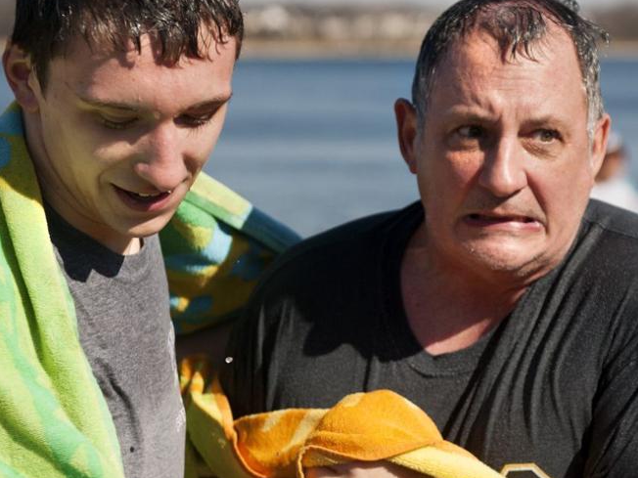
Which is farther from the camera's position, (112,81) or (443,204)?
(443,204)

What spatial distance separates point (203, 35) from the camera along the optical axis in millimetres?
2069

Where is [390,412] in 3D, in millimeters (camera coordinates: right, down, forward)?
(129, 311, 2381)

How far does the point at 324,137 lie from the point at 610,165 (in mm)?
31919

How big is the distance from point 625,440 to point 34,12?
1.22 m

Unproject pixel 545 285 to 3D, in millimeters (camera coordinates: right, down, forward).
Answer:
(421, 88, 2501)

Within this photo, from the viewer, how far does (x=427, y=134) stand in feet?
8.22

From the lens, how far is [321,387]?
2573 millimetres

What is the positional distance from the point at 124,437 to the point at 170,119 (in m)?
0.59

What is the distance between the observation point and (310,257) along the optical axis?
9.02 ft

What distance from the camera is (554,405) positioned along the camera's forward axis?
7.84 ft

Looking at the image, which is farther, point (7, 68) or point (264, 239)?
point (264, 239)

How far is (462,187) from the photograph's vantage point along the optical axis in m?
2.45

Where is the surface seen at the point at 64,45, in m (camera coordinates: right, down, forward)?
(-0.40, -0.30, 2.05)

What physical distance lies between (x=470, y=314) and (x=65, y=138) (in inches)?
34.9

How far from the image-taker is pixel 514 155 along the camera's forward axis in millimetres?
2399

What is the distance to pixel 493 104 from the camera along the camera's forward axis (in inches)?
94.3

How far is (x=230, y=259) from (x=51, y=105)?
2.79 ft

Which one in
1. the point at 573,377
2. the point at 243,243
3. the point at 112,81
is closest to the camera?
the point at 112,81

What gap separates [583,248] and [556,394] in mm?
303

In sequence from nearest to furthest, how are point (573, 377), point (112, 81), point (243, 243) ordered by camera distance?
point (112, 81) → point (573, 377) → point (243, 243)

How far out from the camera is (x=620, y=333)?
2383mm
